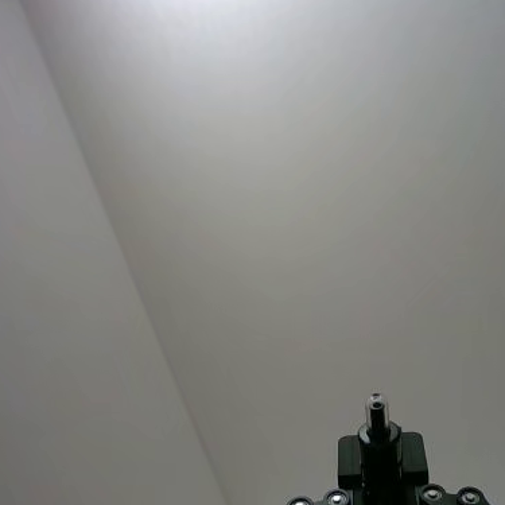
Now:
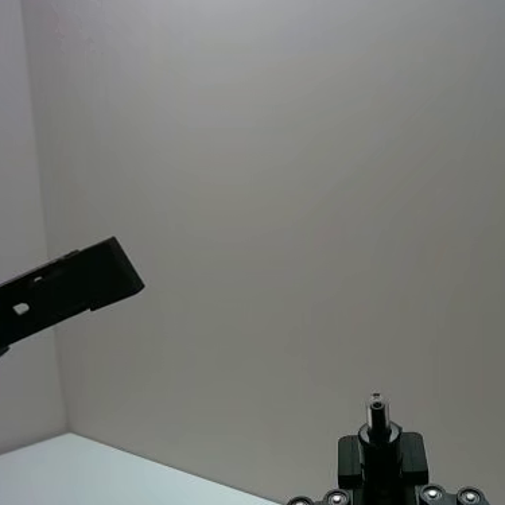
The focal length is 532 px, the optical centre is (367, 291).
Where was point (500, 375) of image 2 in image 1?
out of view
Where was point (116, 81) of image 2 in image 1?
[196, 230]
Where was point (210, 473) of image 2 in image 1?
out of view
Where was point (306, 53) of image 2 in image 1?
[369, 170]
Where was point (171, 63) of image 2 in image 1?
[244, 205]
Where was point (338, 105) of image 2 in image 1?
[415, 209]
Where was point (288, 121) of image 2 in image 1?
[370, 232]
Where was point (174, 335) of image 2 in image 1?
[315, 436]
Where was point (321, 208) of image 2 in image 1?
[424, 301]
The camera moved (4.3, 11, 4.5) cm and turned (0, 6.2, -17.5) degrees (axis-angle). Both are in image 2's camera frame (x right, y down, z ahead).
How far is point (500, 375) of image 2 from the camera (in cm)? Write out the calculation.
Same point in image 1: out of view, so can't triangulate
Depth by eye: about 48.3 cm
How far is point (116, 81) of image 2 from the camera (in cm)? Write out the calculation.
Same point in image 1: (196, 230)
Lens distortion: small
Corrected for the turn = (196, 230) rotated by (0, -6.2, 17.5) degrees = (159, 168)
Shift in y = 168 - 81 = 87 px
Pixels from centre = 168 - 291 = -123 px
Depth = (focal length * move down - pixels from centre * move ahead) / shift = (532 * 11 - (-123) * 4.5) / 87 = (5852 - (-553.5)) / 87 = 6405.5 / 87 = 73.6 cm
